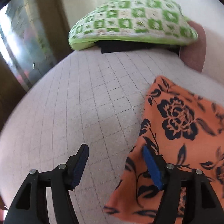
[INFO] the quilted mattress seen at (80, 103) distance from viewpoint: 24.4 cm.
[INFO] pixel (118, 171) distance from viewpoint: 14.3 cm.
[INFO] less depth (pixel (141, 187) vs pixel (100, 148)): Pixel (141, 187).
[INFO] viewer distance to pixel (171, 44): 27.5 cm.
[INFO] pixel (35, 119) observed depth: 23.7 cm.
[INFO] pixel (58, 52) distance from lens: 70.2 cm.
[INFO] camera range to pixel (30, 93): 33.8 cm.
